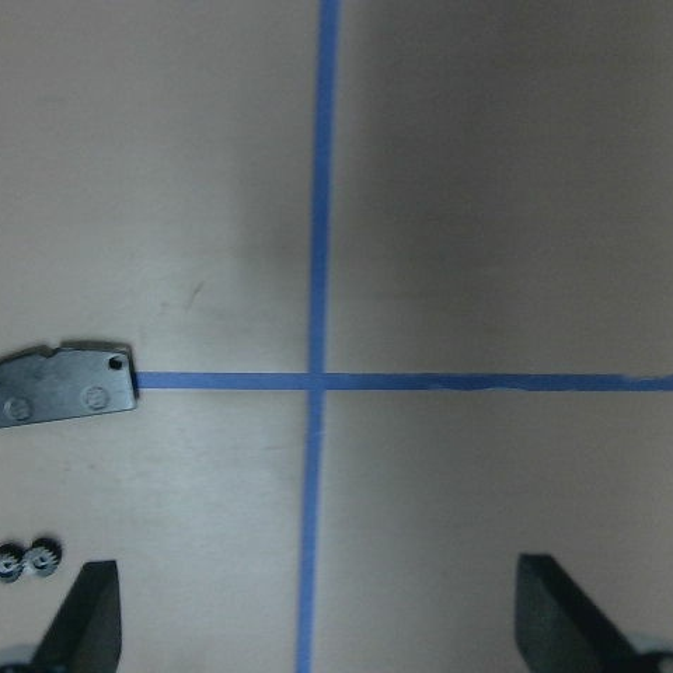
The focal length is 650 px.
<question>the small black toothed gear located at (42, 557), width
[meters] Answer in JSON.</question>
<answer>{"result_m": 0.022}</answer>
